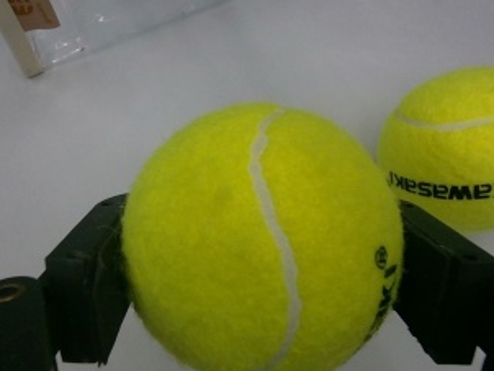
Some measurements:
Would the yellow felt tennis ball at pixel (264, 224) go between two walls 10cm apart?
Yes
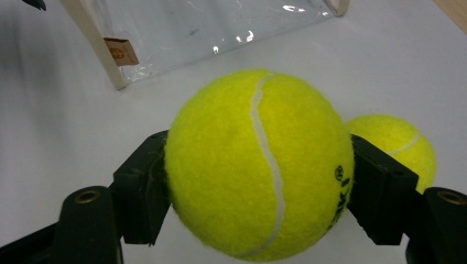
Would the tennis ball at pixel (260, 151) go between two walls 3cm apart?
No
